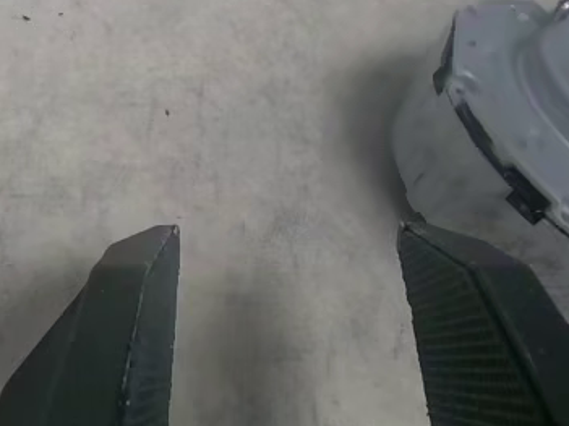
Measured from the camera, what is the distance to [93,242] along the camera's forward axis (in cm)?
12.7

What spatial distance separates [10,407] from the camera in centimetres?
6.2

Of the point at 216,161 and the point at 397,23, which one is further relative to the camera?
the point at 397,23

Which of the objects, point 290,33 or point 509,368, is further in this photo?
point 290,33

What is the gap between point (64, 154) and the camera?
0.448 feet

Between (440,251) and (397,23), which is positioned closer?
(440,251)

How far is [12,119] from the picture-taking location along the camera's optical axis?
13.7cm

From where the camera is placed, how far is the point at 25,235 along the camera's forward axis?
0.122m

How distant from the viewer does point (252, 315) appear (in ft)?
0.425

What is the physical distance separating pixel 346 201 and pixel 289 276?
29 millimetres

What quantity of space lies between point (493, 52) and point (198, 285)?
0.274 ft

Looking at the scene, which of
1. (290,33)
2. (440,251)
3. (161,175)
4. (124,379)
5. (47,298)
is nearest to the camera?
(124,379)

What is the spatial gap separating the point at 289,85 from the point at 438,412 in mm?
103

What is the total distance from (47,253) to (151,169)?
0.032m

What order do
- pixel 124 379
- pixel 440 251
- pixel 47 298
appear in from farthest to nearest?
pixel 47 298 > pixel 440 251 > pixel 124 379

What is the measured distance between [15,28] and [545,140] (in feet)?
0.412

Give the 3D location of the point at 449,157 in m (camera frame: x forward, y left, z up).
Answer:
(0.139, -0.035, 0.012)

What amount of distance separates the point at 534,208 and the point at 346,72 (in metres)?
0.080

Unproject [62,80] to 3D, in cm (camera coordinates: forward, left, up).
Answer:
(14.9, 5.3, 3.2)

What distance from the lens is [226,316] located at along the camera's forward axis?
12.7 centimetres

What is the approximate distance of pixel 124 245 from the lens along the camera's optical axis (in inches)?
4.13

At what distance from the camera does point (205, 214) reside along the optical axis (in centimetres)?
14.0

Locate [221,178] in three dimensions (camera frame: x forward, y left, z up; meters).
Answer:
(0.148, 0.015, 0.008)
